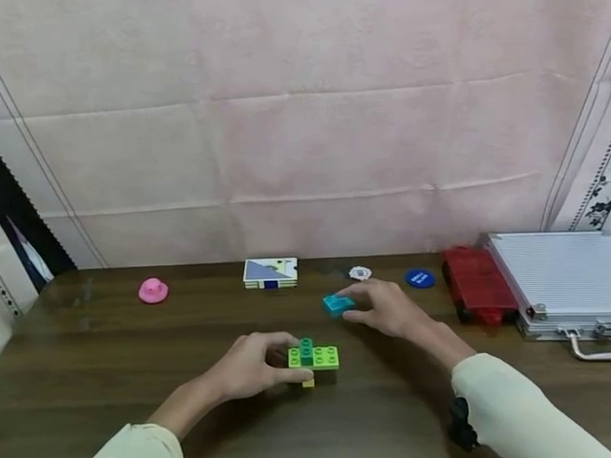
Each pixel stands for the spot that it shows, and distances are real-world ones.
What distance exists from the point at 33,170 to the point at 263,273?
0.399m

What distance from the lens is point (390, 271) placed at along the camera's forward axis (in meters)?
0.821

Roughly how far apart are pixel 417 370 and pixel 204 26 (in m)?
0.560

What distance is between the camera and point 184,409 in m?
0.466

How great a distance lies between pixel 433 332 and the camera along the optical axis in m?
0.562

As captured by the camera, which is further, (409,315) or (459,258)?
(459,258)

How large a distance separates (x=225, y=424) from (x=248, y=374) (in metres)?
0.098

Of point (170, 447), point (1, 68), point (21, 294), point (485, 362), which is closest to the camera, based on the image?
point (170, 447)

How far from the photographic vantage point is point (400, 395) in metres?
0.599

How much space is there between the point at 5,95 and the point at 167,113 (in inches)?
8.15

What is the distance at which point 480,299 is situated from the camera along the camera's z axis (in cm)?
69.5

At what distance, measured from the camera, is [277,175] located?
716 mm

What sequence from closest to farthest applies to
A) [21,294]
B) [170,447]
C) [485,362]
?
[170,447], [485,362], [21,294]

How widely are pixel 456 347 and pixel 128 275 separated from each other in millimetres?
588

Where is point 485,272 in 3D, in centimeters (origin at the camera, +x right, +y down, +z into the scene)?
(29.0, 7.8, 76.0)

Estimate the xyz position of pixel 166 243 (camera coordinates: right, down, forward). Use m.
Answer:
(-0.243, 0.028, 0.801)

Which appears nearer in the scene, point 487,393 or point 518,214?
point 487,393

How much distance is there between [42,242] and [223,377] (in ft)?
1.572

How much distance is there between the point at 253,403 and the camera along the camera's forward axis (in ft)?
1.969

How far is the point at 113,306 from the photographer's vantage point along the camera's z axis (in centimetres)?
76.5

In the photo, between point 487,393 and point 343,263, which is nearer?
point 487,393

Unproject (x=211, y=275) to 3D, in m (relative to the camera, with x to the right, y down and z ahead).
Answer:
(-0.168, 0.092, 0.818)

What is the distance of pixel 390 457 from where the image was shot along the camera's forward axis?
0.526 meters
